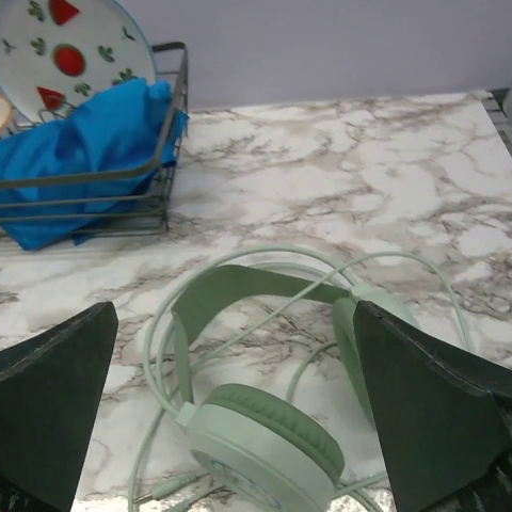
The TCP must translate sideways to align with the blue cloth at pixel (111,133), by 123 mm left.
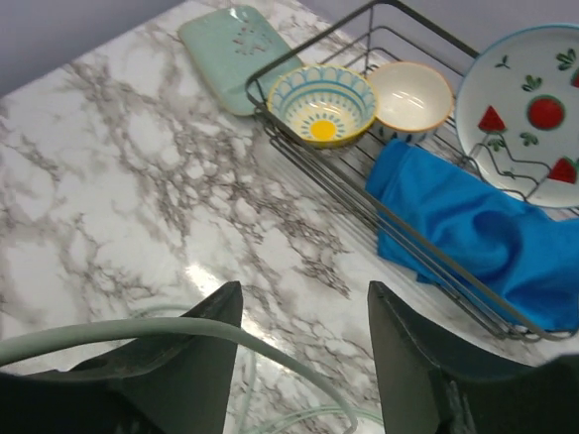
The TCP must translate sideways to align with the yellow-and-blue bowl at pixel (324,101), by 15 mm right.
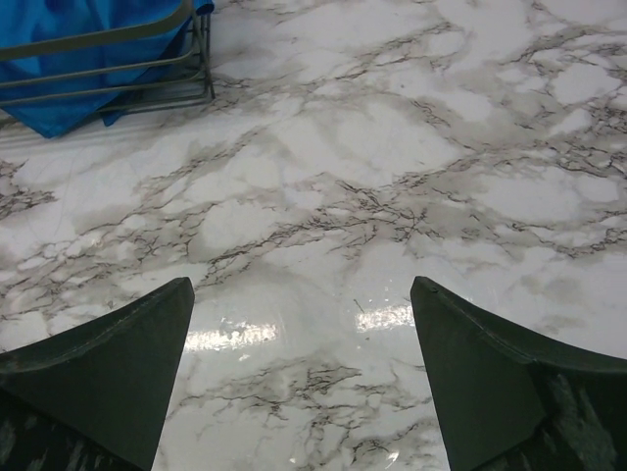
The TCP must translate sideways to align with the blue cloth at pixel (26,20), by 217 mm left.
